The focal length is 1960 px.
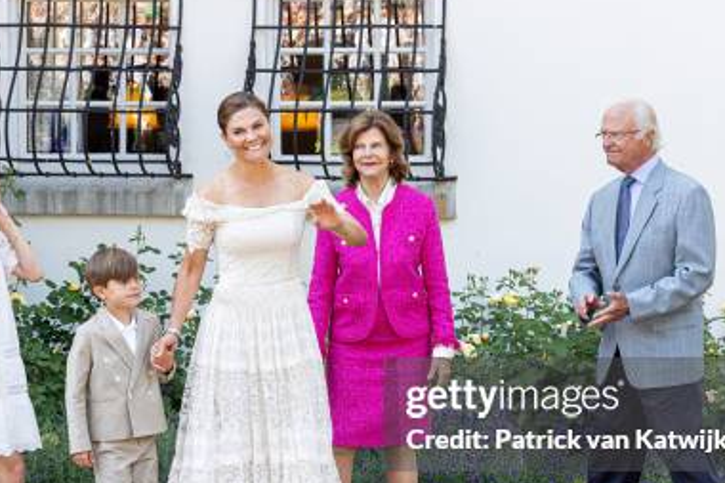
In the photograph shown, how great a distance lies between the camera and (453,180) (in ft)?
34.0

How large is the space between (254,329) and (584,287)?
4.30ft

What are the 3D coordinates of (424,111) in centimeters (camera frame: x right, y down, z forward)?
(33, -69, 1042)

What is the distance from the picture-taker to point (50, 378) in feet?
32.2

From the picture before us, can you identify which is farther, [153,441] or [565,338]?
[565,338]

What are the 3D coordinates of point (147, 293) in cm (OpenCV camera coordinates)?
(-114, 27, 1041)

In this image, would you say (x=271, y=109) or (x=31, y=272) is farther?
(x=271, y=109)

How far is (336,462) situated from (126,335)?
112cm

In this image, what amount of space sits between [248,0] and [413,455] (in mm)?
3640

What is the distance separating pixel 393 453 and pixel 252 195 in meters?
1.37

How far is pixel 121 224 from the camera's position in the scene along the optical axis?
10552 millimetres

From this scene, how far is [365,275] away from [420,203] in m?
0.37

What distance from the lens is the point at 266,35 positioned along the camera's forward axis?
1067 cm

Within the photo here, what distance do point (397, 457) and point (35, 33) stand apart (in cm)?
424

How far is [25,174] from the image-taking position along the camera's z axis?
1069 cm

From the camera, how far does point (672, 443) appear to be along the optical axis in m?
7.17

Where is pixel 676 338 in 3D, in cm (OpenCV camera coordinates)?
(115, 36, 721)

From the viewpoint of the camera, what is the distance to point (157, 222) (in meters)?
10.5

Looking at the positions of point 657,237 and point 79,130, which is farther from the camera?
point 79,130

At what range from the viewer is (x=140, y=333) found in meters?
6.92

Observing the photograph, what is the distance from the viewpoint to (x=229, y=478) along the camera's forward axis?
6786mm
